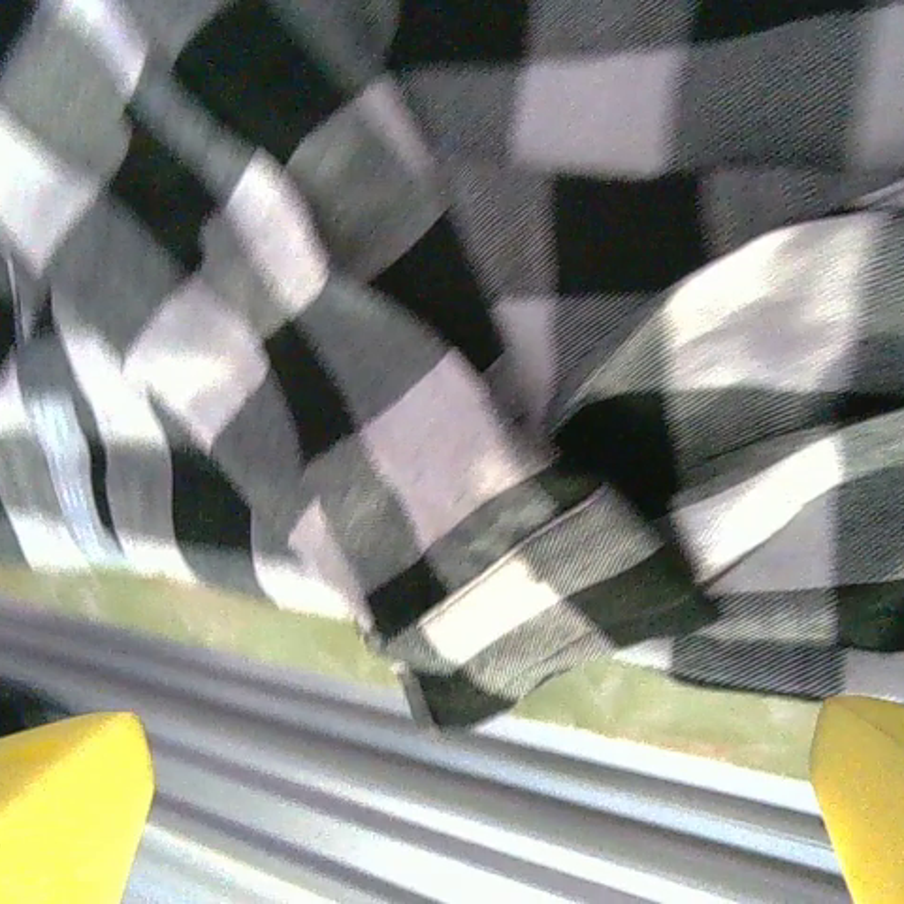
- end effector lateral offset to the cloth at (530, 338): right: 1.4 cm
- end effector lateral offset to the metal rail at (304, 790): left: 6.6 cm
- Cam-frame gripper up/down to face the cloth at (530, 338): up
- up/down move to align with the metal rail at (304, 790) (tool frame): down: 16.8 cm
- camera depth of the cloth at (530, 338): 17.8 cm
